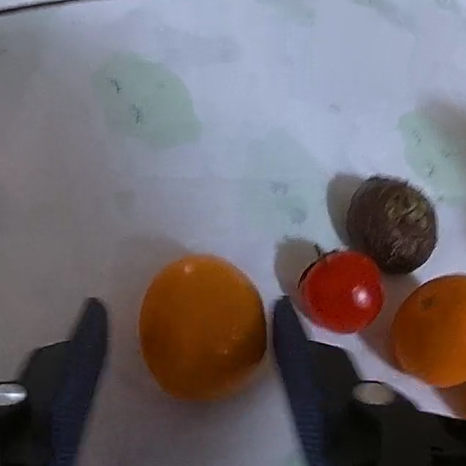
Pushing the orange @ (203, 322) over toward the red fruit @ (342, 296): right or left, camera view?
right
Which side of the orange @ (203, 322) needs a block so the dark brown fruit @ (391, 220) can't slide sideways into it, left or right, from the camera's view?
right
The red fruit @ (342, 296) would end up on which side, right or left, if the picture were turned through 180°?
left
